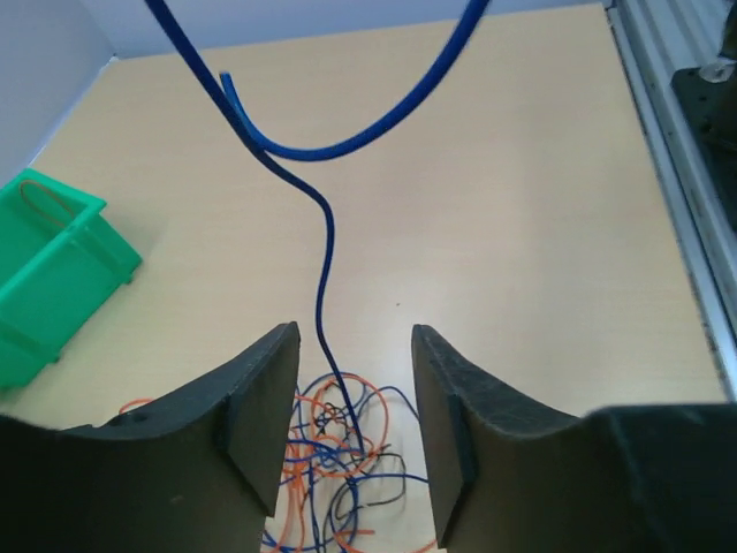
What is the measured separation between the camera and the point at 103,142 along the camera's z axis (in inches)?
22.34

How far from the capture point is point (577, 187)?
1.280ft

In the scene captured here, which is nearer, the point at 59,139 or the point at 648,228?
the point at 648,228

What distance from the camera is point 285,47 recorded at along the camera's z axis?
62.0 centimetres

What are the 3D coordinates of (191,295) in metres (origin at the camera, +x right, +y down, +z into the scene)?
(-0.160, 0.011, 0.400)

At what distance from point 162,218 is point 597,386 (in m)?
0.425

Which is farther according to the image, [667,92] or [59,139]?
[59,139]

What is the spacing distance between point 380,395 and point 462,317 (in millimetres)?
85

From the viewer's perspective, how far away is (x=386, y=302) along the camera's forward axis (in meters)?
0.360

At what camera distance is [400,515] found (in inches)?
10.73

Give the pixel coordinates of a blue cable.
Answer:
(327, 265)

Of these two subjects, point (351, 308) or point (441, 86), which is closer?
point (351, 308)

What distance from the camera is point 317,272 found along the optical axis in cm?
38.9

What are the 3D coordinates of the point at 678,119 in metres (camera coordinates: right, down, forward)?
(0.276, -0.147, 0.400)

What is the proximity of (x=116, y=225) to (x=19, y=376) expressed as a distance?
0.175 metres

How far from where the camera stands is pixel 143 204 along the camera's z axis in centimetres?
48.3

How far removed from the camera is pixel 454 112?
0.477m

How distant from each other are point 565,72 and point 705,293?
0.289 metres
